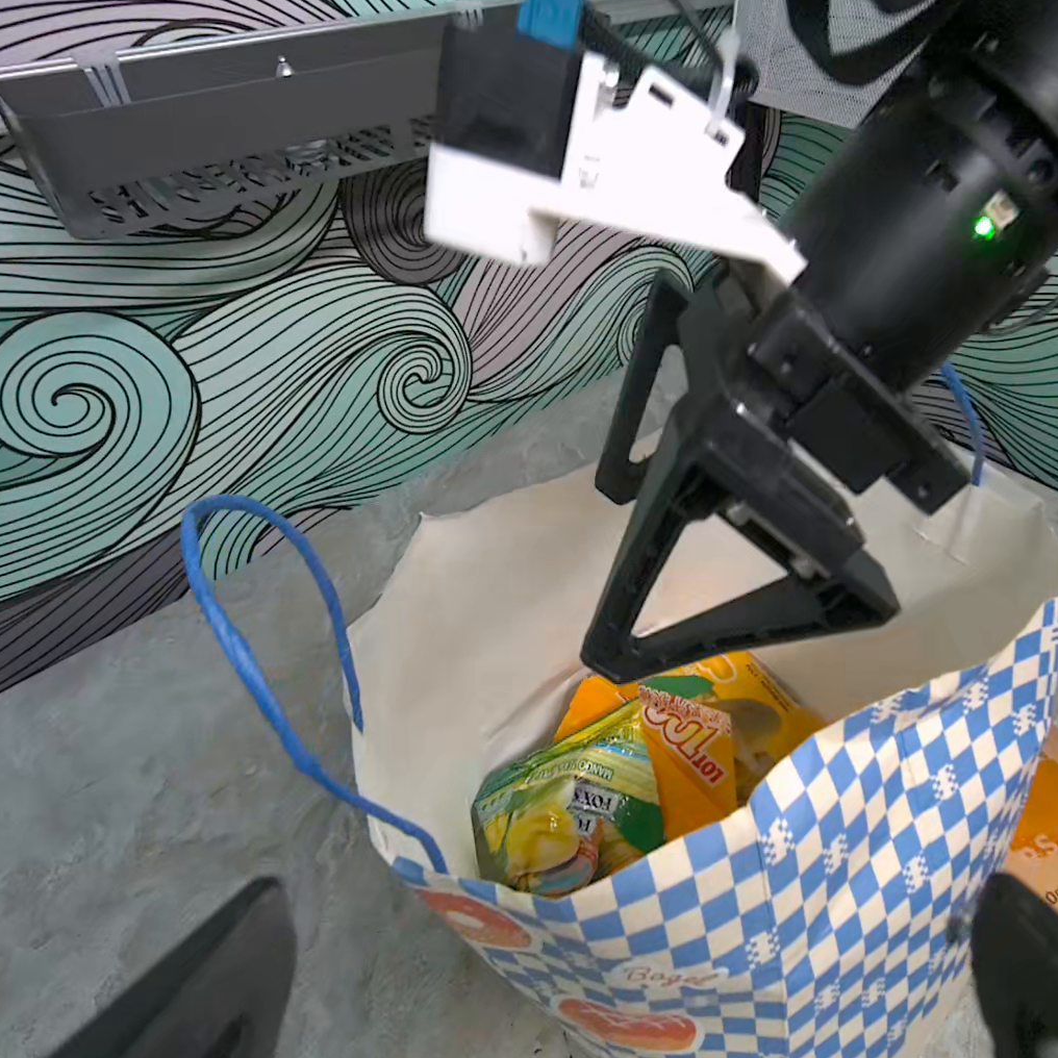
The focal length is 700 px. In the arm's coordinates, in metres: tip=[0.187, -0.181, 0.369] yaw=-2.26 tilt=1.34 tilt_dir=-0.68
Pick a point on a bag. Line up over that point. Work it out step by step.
Bag: pixel (753, 972)
Going straight down, the gripper lands: below the picture
Gap right in the picture ≈ 0.037 m
Gap up in the picture ≈ 0.042 m
Picture right, in the arm's axes = (cos(yaw), sin(yaw)) = (cos(-2.26), sin(-2.26)) = (-0.636, -0.772)
Picture up, in the arm's axes = (-sin(yaw), cos(yaw)) = (0.772, -0.636)
Move = gap right × picture right + gap up × picture up = 0.037 × (-0.636, -0.772) + 0.042 × (0.772, -0.636) = (0.009, -0.055) m
Target = tip + move = (0.187, -0.181) + (0.009, -0.055) = (0.196, -0.236) m
Length of the move = √(0.009² + (-0.055)²) = 0.056 m
Lined up already (within 0.02 m)? 0.056 ≥ 0.02, so no
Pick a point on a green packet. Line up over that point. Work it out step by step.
Green packet: pixel (565, 811)
Going straight down, the gripper lands: below the picture
Gap right in the picture ≈ -0.039 m
Gap up in the picture ≈ 0.154 m
Picture right, in the arm's axes = (cos(yaw), sin(yaw)) = (cos(-2.26), sin(-2.26)) = (-0.636, -0.772)
Picture up, in the arm's axes = (-sin(yaw), cos(yaw)) = (0.772, -0.636)
Move = gap right × picture right + gap up × picture up = -0.039 × (-0.636, -0.772) + 0.154 × (0.772, -0.636) = (0.144, -0.068) m
Target = tip + move = (0.187, -0.181) + (0.144, -0.068) = (0.331, -0.249) m
Length of the move = √(0.144² + (-0.068)²) = 0.159 m
Lined up already (within 0.02 m)? 0.159 ≥ 0.02, so no
